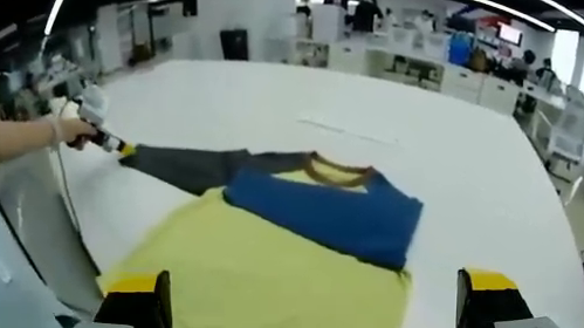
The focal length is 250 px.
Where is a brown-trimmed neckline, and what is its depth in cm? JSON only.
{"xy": [362, 172], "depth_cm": 46.1}
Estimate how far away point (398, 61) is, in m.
4.39
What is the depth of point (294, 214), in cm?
37.0
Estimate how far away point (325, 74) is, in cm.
108.8
